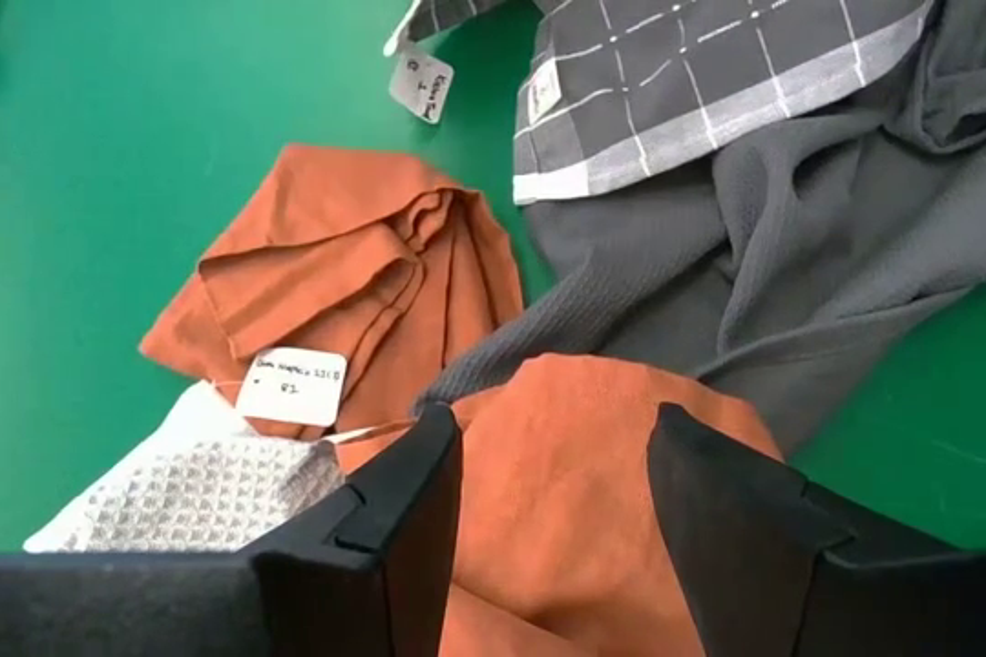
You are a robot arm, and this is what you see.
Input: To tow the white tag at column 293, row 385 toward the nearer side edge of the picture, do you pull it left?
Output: Yes.
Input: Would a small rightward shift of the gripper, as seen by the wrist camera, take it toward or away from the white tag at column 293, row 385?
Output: Away from.
